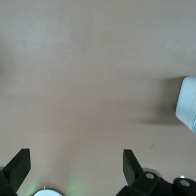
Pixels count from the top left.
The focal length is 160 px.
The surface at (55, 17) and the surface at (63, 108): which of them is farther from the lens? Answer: the surface at (63, 108)
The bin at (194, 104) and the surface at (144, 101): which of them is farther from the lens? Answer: the surface at (144, 101)
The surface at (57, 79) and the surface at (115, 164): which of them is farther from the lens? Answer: the surface at (115, 164)
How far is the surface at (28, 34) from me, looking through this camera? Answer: 0.491 m
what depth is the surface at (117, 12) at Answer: 0.476 m
